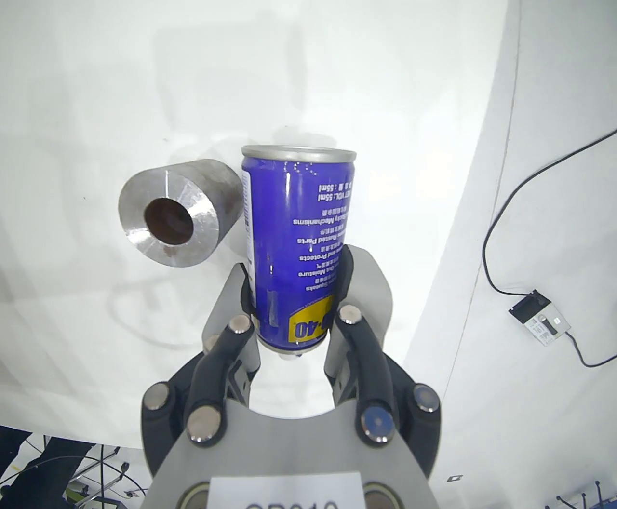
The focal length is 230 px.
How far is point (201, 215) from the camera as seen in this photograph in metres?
0.084

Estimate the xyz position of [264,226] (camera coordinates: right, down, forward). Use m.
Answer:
(-0.013, -0.011, 0.090)

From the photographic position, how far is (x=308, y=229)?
3.48 inches

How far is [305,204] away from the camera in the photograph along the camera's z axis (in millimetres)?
82

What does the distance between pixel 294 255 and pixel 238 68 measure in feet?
0.297

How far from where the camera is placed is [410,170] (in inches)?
4.81

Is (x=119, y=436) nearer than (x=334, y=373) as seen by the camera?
No

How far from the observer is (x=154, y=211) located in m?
0.088

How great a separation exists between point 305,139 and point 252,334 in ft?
0.312

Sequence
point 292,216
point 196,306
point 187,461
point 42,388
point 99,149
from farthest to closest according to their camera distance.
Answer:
point 42,388, point 196,306, point 99,149, point 292,216, point 187,461

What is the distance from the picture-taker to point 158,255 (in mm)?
91

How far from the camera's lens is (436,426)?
0.212 ft

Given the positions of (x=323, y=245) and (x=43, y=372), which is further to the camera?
(x=43, y=372)

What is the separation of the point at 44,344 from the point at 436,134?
0.331 meters

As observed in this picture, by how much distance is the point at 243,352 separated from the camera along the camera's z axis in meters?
0.080

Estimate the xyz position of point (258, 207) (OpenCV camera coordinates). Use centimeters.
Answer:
(-1.5, -1.8, 8.6)
